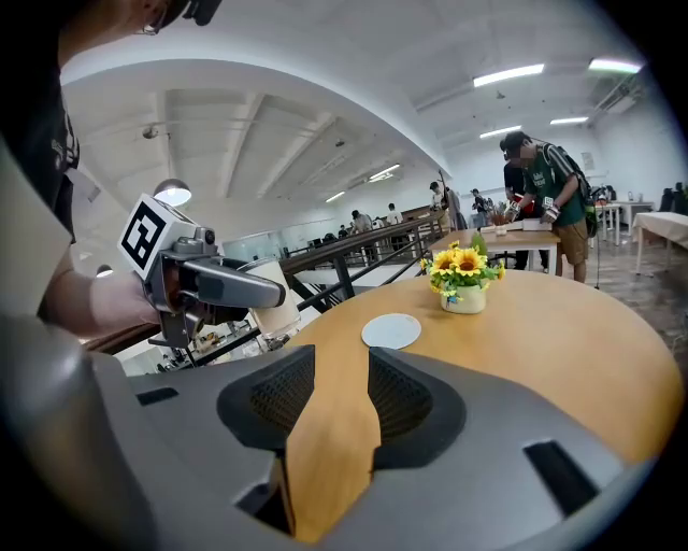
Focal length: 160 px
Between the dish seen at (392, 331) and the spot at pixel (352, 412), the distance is 22 cm.
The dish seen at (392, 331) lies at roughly 39 cm from the camera.
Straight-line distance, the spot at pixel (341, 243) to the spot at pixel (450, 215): 231 cm.
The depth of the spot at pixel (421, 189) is 511 cm.
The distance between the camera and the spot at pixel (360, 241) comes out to 104 cm.
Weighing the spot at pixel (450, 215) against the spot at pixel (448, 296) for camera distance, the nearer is the spot at pixel (448, 296).
